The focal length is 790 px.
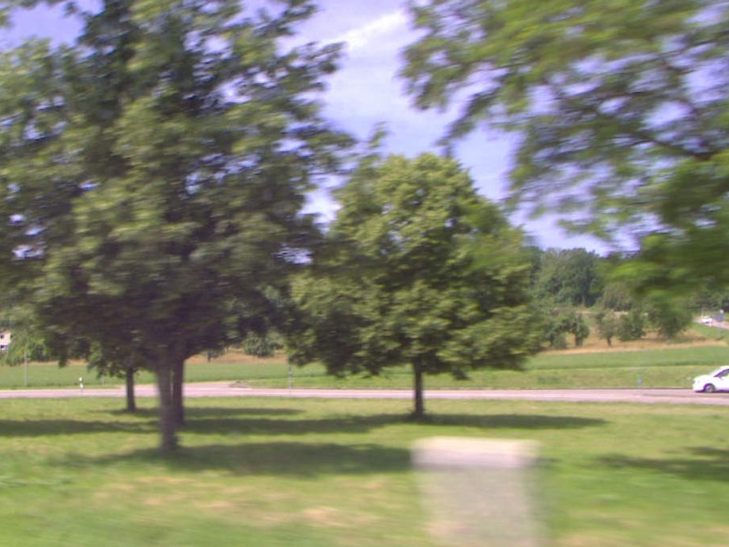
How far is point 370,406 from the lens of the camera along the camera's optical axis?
49.9 metres

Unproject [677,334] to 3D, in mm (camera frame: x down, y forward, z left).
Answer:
(1534, 21357, -7566)

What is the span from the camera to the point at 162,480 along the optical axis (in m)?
13.5

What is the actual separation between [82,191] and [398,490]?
8438 millimetres

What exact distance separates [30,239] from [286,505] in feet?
28.0

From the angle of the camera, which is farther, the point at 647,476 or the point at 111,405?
the point at 111,405

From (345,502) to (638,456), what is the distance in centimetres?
1378

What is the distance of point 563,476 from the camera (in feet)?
53.4

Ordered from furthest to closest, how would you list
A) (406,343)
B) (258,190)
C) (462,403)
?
(462,403) → (406,343) → (258,190)

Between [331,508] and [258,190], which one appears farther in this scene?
[258,190]

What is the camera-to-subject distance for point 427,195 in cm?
3568

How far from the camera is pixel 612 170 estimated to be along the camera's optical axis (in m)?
14.2

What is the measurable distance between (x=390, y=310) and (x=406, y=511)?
2743 centimetres

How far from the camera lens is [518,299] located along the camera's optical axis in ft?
114

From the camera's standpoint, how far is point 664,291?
21629mm

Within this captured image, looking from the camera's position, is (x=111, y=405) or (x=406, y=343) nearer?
(x=406, y=343)

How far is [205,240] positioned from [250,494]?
20.6 feet

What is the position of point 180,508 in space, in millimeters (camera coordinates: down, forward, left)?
(3114, 10449, 2530)

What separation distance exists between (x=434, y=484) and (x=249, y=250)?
5.10m

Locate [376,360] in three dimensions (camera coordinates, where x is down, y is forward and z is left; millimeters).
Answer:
(3451, 32803, -433)

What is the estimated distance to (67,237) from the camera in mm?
14686

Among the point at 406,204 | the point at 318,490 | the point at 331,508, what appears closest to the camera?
the point at 331,508

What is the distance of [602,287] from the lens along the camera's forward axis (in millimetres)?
22821
